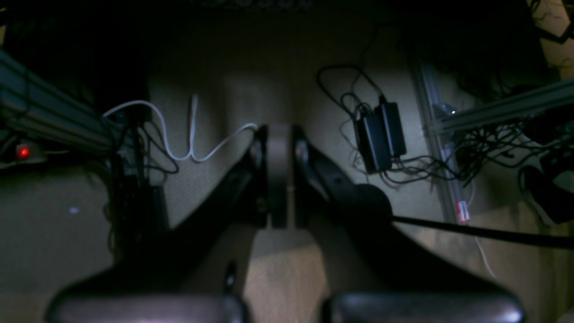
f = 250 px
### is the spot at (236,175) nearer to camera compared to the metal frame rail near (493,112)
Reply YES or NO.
YES

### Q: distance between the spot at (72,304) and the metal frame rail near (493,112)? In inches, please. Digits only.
37.9

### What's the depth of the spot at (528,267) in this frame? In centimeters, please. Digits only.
107.8

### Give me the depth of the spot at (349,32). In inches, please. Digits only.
37.5

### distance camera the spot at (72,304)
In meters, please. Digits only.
0.037

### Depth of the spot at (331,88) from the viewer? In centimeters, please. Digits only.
90.6

